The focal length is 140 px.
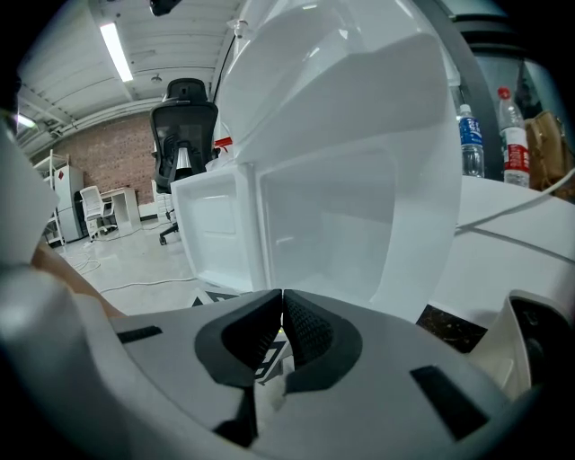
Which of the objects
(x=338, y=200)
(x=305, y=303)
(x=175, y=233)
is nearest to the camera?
(x=305, y=303)

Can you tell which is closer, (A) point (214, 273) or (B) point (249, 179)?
(B) point (249, 179)

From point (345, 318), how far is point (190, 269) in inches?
29.53

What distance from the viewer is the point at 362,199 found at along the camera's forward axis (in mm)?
249

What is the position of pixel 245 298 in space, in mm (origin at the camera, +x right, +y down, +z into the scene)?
(-28, 51, 88)

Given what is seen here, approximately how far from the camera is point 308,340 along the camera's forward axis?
7.1 cm

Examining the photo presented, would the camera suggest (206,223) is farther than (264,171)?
Yes

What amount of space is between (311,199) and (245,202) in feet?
0.50

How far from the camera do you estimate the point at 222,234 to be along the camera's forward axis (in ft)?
1.21

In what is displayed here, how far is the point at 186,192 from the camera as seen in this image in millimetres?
350

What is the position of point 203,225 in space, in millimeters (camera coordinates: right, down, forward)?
(-255, 0, 383)

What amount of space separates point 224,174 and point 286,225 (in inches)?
7.01

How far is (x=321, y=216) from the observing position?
0.34m

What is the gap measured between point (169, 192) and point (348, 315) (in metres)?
1.21

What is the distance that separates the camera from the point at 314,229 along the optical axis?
0.34m

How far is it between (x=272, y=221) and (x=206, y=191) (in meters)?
0.21

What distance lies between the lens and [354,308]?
7.0cm

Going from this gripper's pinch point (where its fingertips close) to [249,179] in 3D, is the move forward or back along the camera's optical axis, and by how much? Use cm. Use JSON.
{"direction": "forward", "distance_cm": 15.5}

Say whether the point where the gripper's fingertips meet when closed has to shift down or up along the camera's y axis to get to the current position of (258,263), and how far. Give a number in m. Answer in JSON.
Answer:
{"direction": "down", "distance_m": 0.037}

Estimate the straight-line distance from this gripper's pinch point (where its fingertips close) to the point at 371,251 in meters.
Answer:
0.24

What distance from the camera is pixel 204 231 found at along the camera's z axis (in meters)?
0.39

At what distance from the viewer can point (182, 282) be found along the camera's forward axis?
480 mm

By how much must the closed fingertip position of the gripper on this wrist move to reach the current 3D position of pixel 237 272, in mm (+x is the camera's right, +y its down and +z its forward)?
(-140, 89, 284)

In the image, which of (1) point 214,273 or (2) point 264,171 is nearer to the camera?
(2) point 264,171

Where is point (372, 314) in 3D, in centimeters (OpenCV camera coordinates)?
(4.9, 5.1, 6.2)

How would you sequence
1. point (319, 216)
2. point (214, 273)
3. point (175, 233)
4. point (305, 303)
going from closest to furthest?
1. point (305, 303)
2. point (319, 216)
3. point (214, 273)
4. point (175, 233)

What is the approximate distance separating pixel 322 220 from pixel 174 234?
55.04 inches
